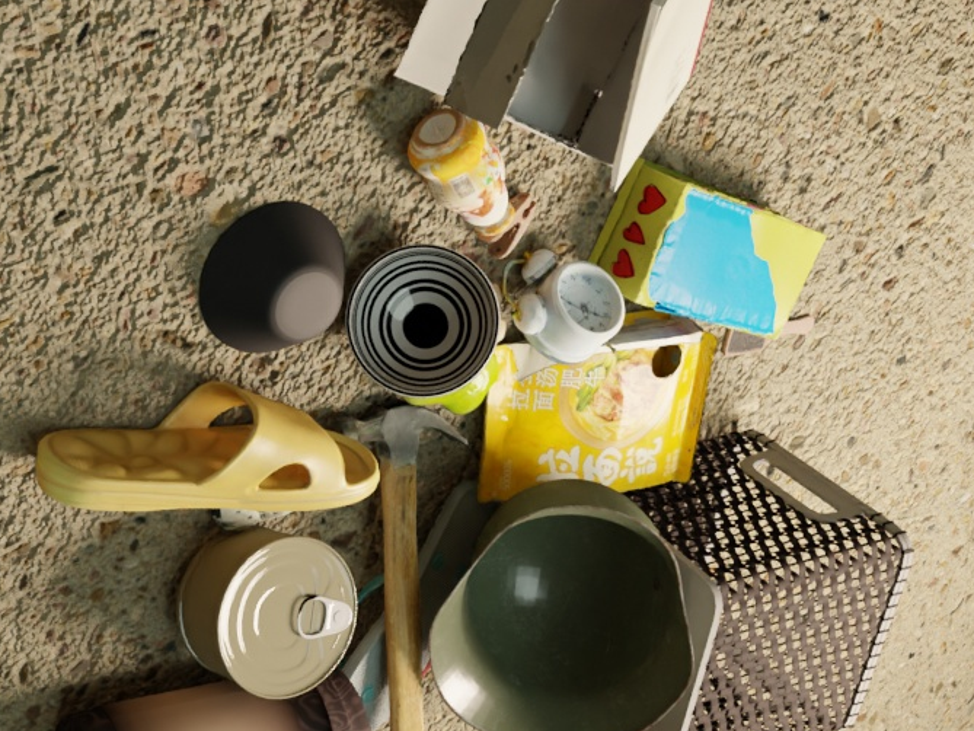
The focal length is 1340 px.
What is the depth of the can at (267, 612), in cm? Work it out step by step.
Edges: (176, 612), (356, 612)
Real size parallel to the image plane ~ 14.5 cm
Size in pixels = 356 - 176 = 180 px
Distance from the camera = focal length * real size / size in pixels = 1340 * 14.5 / 180 = 107.9 cm
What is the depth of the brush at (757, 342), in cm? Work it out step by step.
Edges: (720, 346), (814, 325)
Real size parallel to the image plane ~ 10.1 cm
Size in pixels = sqrt((814 - 720)**2 + (346 - 325)**2) = 96 px
Distance from the camera = focal length * real size / size in pixels = 1340 * 10.1 / 96 = 141.0 cm
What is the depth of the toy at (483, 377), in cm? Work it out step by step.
Edges: (498, 302), (405, 400)
Real size parallel to the image plane ~ 11.5 cm
Size in pixels = sqrt((498 - 405)**2 + (400 - 302)**2) = 135 px
Distance from the camera = focal length * real size / size in pixels = 1340 * 11.5 / 135 = 114.1 cm
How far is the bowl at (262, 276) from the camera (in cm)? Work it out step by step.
Edges: (270, 202), (269, 352)
Real size parallel to the image plane ~ 11.1 cm
Size in pixels = sqrt((270 - 269)**2 + (352 - 202)**2) = 150 px
Distance from the camera = focal length * real size / size in pixels = 1340 * 11.1 / 150 = 99.2 cm
